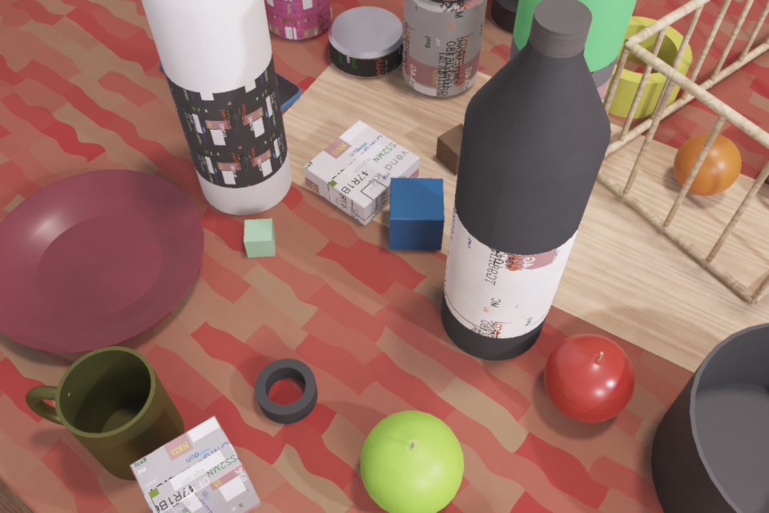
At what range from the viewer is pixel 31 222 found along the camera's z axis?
67.9cm

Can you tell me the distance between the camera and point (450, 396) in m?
0.60

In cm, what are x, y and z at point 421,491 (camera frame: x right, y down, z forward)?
(2.5, 15.8, 49.6)

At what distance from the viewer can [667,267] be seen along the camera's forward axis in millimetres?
666

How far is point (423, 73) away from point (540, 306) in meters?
0.32

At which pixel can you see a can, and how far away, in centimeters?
(366,42), 78.7 centimeters

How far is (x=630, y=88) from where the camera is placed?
742 mm

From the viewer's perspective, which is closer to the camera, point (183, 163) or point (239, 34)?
point (239, 34)

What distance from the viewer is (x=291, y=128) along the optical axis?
2.506 feet

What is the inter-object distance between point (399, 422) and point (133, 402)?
0.731ft

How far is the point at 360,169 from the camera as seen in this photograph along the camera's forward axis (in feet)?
2.28

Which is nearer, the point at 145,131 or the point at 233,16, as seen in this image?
the point at 233,16

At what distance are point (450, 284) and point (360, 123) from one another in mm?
233

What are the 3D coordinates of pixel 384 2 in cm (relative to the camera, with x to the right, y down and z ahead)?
(0.0, -30.2, 88.1)

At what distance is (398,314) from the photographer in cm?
64.0

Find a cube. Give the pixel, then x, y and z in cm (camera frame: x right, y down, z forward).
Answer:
(259, 237), at (-11.1, -1.7, 65.6)

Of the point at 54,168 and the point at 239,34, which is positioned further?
the point at 54,168

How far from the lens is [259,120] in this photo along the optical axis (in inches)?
24.19

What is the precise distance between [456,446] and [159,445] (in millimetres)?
214
